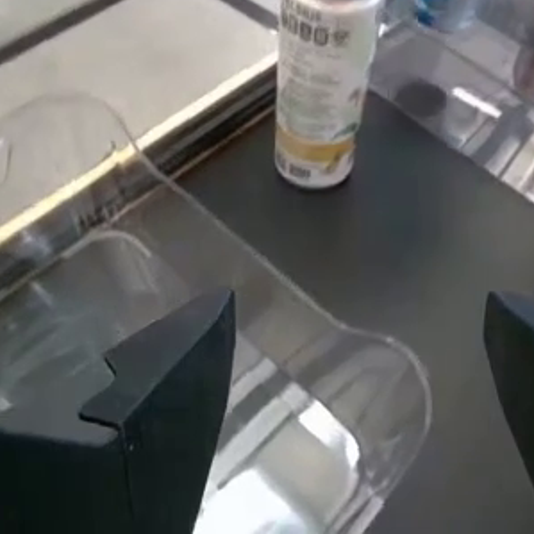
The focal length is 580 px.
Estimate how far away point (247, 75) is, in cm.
46.1
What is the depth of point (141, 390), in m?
0.066
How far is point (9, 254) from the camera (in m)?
0.351
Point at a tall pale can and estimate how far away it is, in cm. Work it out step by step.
Pixel: (325, 65)
Endpoints: (279, 58), (371, 69)
Size in pixels = √((371 − 279)² + (69 − 58)²) = 93 px
True size ≈ 5.4 cm
Depth = focal length × true size ÷ size in pixels = 580 × 5.4 ÷ 93 = 33.7 cm
